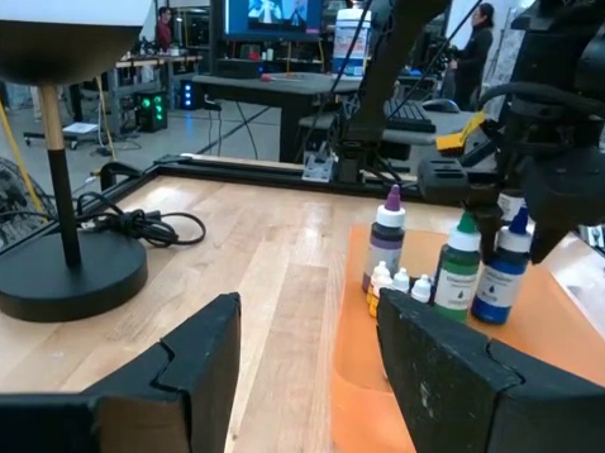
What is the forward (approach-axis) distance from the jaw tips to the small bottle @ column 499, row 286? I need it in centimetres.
25.5 centimetres in the pointing direction.
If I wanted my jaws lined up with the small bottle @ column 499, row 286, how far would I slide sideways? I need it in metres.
0.212 metres to the right, approximately.
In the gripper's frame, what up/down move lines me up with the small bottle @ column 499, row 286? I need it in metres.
Go 0.131 metres down.
